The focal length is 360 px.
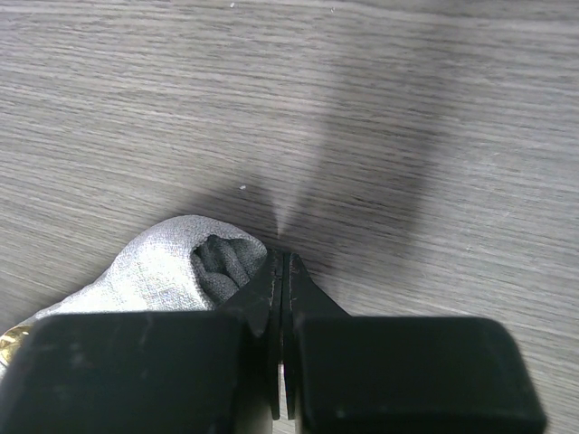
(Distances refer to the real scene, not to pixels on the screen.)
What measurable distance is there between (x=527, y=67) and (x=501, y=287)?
7.3 cm

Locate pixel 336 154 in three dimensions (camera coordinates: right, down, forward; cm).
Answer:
(1.6, -2.2, 12.4)

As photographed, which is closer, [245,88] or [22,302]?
[245,88]

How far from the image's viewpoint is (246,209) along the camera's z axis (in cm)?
14.8

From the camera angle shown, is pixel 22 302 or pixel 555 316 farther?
pixel 22 302

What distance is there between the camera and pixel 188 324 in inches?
1.34

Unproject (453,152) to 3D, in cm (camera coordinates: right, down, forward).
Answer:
(5.1, -2.0, 11.1)

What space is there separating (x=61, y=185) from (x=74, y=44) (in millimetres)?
73

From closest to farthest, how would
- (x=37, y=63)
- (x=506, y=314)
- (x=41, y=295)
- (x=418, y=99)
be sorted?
(x=418, y=99) < (x=506, y=314) < (x=37, y=63) < (x=41, y=295)

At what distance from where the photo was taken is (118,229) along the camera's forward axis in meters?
0.181

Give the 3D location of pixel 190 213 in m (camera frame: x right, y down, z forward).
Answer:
(-0.045, -0.001, 0.159)

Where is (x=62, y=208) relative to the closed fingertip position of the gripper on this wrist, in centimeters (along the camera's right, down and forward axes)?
(-12.0, -2.2, 3.9)

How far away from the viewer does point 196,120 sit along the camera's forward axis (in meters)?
0.138

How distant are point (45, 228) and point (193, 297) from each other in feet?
0.408

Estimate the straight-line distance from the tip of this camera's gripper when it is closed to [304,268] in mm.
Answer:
31

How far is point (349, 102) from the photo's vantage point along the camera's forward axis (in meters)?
0.115

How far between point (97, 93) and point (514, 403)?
0.170 meters

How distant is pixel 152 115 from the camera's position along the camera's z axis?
0.470 feet

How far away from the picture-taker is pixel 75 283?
21.6 centimetres

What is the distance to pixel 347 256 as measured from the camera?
5.54 inches

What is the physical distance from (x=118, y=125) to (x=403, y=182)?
0.120 m

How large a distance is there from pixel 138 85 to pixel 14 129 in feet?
0.282

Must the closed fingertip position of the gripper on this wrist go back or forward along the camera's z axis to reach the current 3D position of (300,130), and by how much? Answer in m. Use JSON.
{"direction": "back", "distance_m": 0.024}

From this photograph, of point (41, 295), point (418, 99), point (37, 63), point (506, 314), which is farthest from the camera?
point (41, 295)

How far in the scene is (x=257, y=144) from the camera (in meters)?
0.133

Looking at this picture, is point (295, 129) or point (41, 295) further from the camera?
point (41, 295)

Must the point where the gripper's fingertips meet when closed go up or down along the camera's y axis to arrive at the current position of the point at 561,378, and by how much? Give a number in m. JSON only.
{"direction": "down", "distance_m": 0.043}
